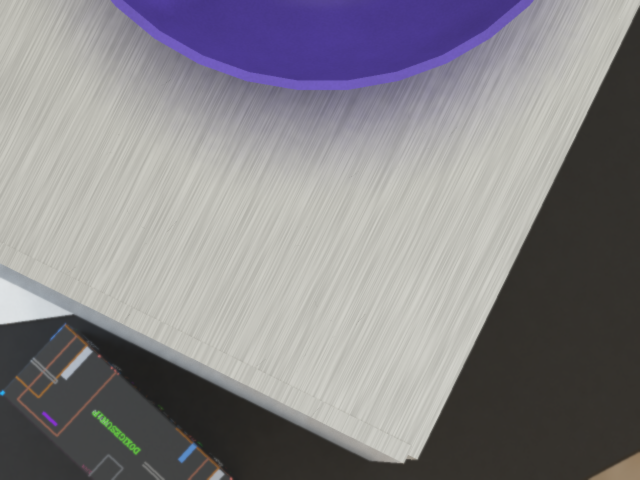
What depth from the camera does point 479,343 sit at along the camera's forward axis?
1.41 m

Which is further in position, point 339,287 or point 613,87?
point 613,87

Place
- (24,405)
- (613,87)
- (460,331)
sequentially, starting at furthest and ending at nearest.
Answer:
1. (613,87)
2. (24,405)
3. (460,331)

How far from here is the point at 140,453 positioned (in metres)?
1.33

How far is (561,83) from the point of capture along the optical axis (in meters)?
0.87

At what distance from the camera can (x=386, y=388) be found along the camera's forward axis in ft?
2.82

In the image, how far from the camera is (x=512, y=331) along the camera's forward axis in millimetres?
1411

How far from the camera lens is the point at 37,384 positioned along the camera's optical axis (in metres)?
1.33

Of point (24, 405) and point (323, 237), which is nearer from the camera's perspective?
point (323, 237)

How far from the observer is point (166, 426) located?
1332 mm

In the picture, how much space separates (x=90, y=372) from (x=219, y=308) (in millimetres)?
481

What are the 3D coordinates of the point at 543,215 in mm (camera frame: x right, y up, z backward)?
(123, 13, -1416)

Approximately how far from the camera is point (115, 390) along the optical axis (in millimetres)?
1333

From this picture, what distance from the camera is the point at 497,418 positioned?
140.7 cm

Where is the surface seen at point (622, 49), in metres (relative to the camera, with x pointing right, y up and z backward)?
(0.167, 0.105, -1.424)

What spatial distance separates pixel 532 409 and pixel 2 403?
11.37 inches

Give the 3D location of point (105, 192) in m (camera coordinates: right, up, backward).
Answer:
(-0.072, 0.016, -0.866)

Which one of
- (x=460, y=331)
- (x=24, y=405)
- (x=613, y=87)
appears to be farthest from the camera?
(x=613, y=87)

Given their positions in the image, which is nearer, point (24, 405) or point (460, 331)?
point (460, 331)

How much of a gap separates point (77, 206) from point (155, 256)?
0.102ft

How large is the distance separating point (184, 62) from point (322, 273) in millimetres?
85

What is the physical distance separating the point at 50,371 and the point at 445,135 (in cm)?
51.1
